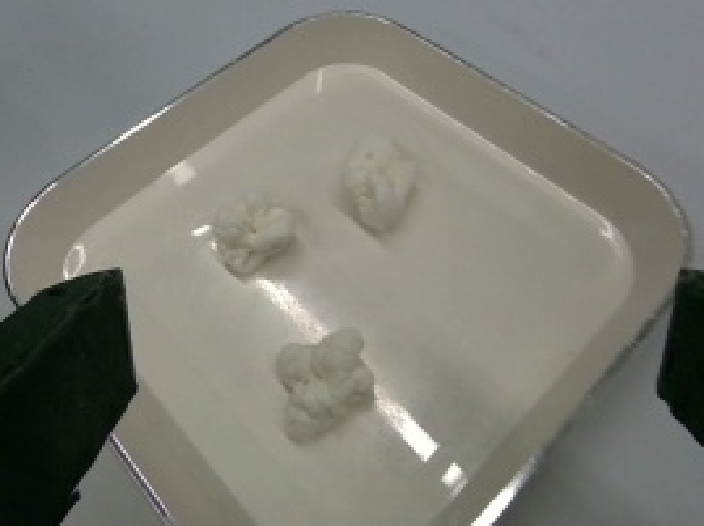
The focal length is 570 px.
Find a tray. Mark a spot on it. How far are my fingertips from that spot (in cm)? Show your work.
Where the fingertips would meet: at (386, 283), depth ≈ 11.2 cm
Tray: at (503, 297), depth ≈ 16.0 cm
Forward = object depth - fingertip depth = 16.0 - 11.2 = 4.8 cm
Right of the fingertips ≈ 3.7 cm
Down from the fingertips ≈ 0.7 cm
Straight-line distance = sqrt(forward^2 + right^2 + down^2) = sqrt(4.8^2 + 3.7^2 + 0.7^2) = 6.1 cm
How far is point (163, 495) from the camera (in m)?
0.14
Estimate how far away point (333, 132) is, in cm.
19.7
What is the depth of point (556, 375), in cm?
14.7
